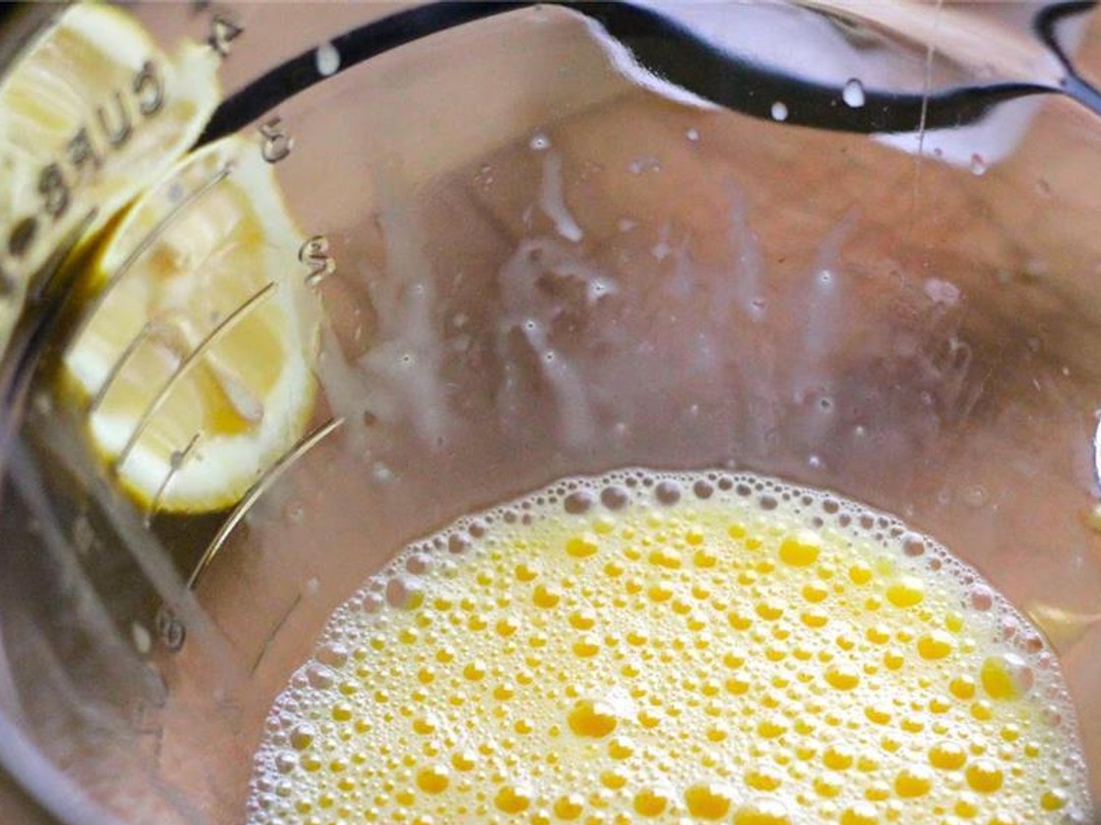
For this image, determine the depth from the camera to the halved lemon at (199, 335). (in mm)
It's roughly 409 millimetres from the lens.
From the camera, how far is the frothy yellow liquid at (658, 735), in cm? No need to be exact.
Somewhere near 41 centimetres.
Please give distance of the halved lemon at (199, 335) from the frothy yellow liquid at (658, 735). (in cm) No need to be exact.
Around 9 centimetres, point to point.
